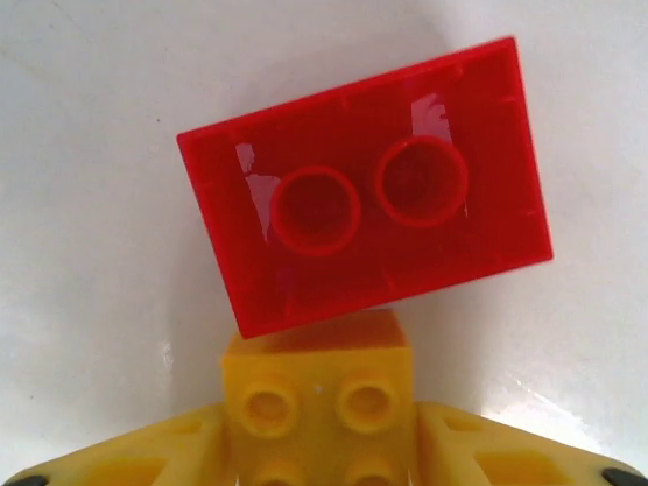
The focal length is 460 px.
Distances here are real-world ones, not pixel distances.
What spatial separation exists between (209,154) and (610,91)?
0.239 ft

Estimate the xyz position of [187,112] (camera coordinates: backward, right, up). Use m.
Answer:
(-0.086, -0.026, 0.025)

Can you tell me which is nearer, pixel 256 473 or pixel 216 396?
pixel 256 473

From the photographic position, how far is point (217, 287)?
0.092 meters

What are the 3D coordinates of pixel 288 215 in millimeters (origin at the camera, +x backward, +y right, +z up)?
(-71, -5, 4)

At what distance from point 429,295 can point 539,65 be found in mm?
47

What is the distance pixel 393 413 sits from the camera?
0.072 metres

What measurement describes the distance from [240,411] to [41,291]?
0.053m

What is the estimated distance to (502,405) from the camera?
9.7 centimetres

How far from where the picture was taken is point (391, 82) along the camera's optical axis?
6.3 cm

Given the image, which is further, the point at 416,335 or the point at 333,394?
the point at 416,335

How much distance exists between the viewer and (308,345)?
75 millimetres

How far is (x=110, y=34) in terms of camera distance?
0.084 metres

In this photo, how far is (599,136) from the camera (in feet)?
0.284

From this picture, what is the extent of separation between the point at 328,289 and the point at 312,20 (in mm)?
49

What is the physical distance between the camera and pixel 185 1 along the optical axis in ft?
0.271

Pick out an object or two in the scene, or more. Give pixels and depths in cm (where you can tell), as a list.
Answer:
- red brick (366, 234)
- yellow brick (319, 444): 7.5 cm

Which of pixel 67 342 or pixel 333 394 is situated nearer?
pixel 333 394
